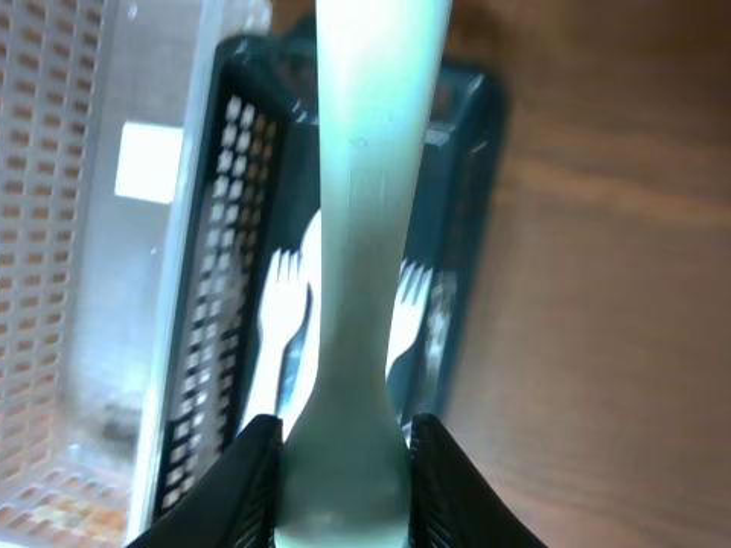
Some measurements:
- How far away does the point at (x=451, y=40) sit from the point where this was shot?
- 28 cm
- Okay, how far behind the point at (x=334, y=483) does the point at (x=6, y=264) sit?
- 18 cm
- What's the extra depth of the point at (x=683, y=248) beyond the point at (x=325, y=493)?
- 19 cm
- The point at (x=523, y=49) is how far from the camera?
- 27 cm
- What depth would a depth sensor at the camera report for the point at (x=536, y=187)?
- 28 cm
